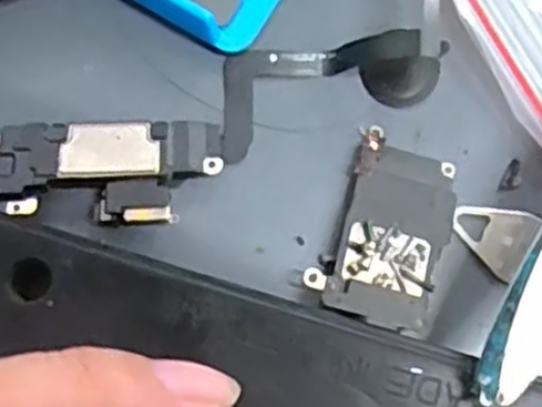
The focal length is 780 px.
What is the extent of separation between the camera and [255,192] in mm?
150

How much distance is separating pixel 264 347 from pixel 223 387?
0.034 ft

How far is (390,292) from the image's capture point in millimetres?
140

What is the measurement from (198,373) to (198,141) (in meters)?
0.05

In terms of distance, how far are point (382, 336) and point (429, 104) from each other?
5.0cm

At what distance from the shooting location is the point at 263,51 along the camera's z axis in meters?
0.15

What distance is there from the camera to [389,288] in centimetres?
14.1

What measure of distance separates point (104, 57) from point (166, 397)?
0.07m

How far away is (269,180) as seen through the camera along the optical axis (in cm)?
15.0

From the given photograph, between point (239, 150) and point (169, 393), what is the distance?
53mm

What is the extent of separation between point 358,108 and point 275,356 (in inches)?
2.10

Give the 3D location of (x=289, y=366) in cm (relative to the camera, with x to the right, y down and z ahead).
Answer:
(0.3, 2.6, 12.8)

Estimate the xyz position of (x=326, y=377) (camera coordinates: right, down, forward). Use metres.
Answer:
(0.009, 0.028, 0.127)

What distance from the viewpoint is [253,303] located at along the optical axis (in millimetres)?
129

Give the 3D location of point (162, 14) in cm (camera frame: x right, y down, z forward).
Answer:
(-2.1, -3.6, 14.9)

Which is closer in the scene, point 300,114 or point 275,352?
point 275,352

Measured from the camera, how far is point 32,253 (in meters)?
0.13

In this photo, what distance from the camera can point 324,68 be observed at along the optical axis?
154 millimetres

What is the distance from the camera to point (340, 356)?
12.8 cm

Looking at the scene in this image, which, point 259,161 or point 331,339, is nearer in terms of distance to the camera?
point 331,339

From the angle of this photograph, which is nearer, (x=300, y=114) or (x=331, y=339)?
(x=331, y=339)
